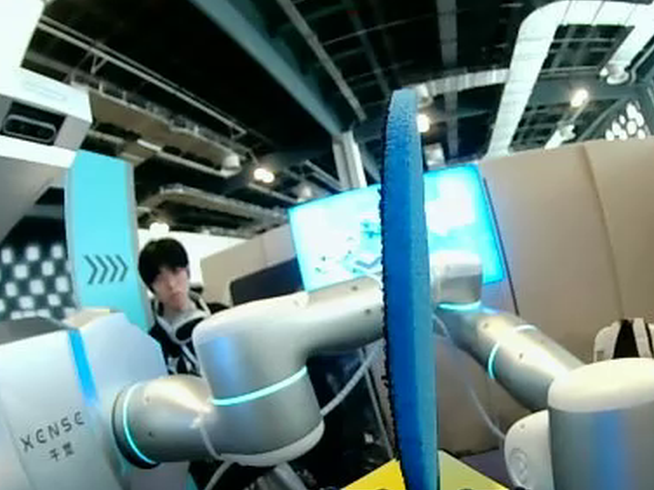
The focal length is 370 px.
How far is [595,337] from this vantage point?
61.89 inches

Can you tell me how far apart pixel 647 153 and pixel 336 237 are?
195.2cm

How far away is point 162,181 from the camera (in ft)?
20.93

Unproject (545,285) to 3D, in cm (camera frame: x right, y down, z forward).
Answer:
(122.2, 19.9, 179.8)

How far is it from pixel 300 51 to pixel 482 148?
3.93 metres

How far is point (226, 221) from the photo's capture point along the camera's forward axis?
23.688 feet

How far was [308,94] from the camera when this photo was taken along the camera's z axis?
205.58 inches

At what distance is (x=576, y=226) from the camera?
1.74 m

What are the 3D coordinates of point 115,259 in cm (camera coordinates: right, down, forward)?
(-150.7, 1.8, 228.1)

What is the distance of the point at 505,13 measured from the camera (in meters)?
3.96

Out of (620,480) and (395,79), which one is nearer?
(620,480)

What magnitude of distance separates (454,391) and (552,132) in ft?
20.06

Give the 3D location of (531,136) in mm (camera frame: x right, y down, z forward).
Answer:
(3700, -2271, 6046)

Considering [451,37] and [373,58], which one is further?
[373,58]

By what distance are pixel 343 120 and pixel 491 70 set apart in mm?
2651

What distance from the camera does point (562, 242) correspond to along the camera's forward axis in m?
1.77

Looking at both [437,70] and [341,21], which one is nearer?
[341,21]

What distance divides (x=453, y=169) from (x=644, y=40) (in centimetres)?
476.7

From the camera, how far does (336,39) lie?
15.166 feet

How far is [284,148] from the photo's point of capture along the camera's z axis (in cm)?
658.4

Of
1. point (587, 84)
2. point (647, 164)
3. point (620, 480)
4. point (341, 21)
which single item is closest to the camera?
point (620, 480)

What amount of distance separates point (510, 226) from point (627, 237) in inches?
28.79

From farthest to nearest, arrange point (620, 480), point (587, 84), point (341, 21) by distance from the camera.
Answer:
point (587, 84)
point (341, 21)
point (620, 480)
